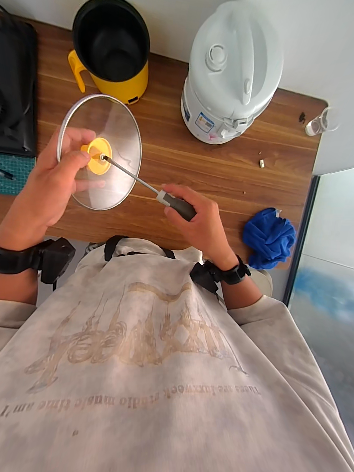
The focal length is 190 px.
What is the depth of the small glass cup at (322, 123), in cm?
63.1
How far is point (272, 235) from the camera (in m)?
0.63
